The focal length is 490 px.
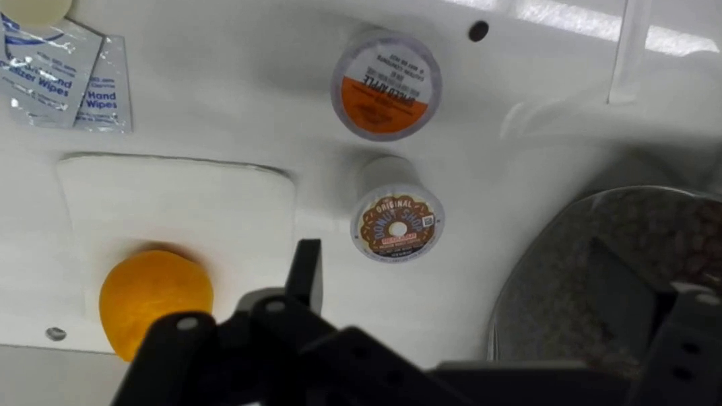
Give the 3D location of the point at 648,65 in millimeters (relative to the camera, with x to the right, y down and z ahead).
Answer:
(159, -76, 271)

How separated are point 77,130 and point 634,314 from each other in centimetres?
27.0

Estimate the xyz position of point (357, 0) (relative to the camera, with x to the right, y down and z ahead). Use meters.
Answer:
(-0.002, -0.100, 0.241)

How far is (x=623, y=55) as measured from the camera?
0.27 m

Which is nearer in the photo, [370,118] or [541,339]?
[370,118]

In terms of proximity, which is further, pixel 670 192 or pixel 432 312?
pixel 432 312

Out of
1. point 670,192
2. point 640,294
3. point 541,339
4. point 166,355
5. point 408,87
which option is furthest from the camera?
point 541,339

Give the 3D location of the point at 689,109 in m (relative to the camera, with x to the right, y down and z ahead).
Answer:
(0.191, -0.055, 0.286)

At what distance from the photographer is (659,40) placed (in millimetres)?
263

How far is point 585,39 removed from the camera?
10.24 inches

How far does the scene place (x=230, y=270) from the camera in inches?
12.63

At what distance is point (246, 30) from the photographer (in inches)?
9.63

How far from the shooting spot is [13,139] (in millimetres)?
264

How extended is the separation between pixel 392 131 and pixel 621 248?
5.23 inches

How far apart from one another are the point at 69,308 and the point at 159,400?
291 millimetres

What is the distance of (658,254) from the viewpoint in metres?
0.24

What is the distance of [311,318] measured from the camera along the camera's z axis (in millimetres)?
112

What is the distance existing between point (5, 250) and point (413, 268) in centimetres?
25.4

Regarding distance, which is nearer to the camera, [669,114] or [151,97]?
[151,97]

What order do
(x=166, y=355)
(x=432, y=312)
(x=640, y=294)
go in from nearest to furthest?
(x=166, y=355) < (x=640, y=294) < (x=432, y=312)

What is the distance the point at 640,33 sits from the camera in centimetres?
26.1

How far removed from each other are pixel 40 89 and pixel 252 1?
0.12 meters
